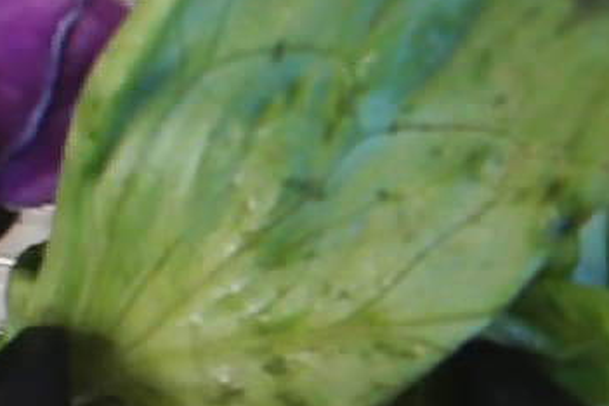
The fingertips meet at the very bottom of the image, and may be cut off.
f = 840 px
**Question:** Tell me how the hand must move, in its own frame, to be at the crinkled green lettuce at (398, 117). Give it in cm. Roughly is fine.
**Answer:** 1 to the right, 4 up and 1 back

